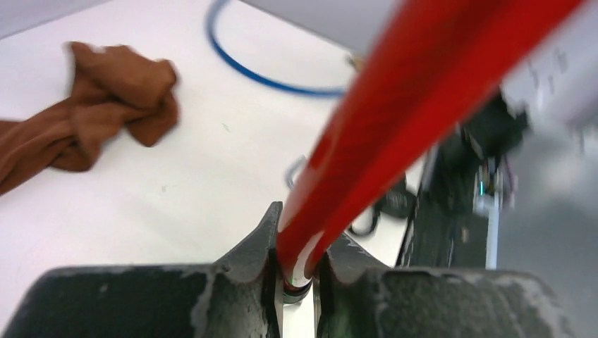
Q: Could you estimate how far the spot at pixel x=419, y=172 is from the camera? Tell me briefly.
A: Roughly 51.0 centimeters.
Q: Depth-wise, the spot at pixel x=436, y=169 or the spot at pixel x=485, y=261: which comes first? Tell me briefly.
A: The spot at pixel x=485, y=261 sits closer.
Q: Who's farther from the camera here, the spot at pixel x=192, y=86 or the spot at pixel x=278, y=40? Tell me briefly.
A: That would be the spot at pixel x=278, y=40.
